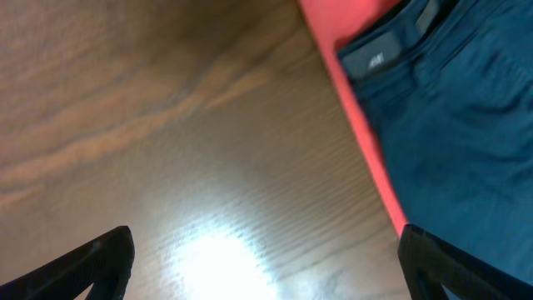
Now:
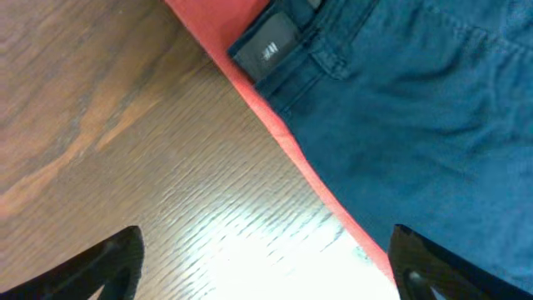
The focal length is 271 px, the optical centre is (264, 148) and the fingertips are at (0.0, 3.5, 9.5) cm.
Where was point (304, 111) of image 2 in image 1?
[392, 117]
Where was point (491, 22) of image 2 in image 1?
out of view
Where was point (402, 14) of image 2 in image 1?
[483, 57]
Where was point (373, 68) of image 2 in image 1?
[451, 94]
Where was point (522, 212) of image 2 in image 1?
out of view
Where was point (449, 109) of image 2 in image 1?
[503, 140]
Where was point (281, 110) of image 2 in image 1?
[372, 111]
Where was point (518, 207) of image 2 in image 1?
out of view
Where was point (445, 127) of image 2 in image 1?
[498, 154]
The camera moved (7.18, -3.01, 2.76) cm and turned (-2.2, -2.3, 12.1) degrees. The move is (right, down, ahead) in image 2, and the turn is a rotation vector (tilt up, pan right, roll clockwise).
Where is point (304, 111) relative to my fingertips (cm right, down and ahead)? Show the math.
In image 1: (392, 117)
Lens distortion: small
Without the rotation = (392, 117) rotated by (2.2, 2.3, -12.1) degrees = (396, 78)
Disparity in x = 396 − 304 = 92 px
Pixels from centre = 396 − 264 = 132 px
Depth = (focal length × move right − pixels from centre × move ahead) ÷ disparity = (271 × 7.18 − 132 × 2.76) ÷ 92 = (1945.78 − 364.32) ÷ 92 = 1581.46 ÷ 92 = 17.2 cm
Right of the camera = (x − centre x) × depth ÷ focal length = (304 − 264) × 17.2 ÷ 271 = 2.5 cm
Down from the camera = (y − centre y) × depth ÷ focal length = (111 − 148) × 17.2 ÷ 271 = -2.3 cm
Offset = (right, down, depth) − fingertips = (2.5, -2.3, 17.2) − (0.0, 3.5, 9.5) = (2.5, -5.8, 7.7) cm
Between the fingers? no
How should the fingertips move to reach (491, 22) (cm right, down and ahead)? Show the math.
In image 1: out of view, so can't triangulate
Depth ≈ 18.0 cm
Right of the camera ≈ 15.3 cm
Down from the camera ≈ -8.5 cm
Offset = (right, down, depth) − fingertips = (15.3, -8.5, 18.0) − (0.0, 3.5, 9.5) = (15.3, -12.0, 8.5) cm
Between the fingers? no
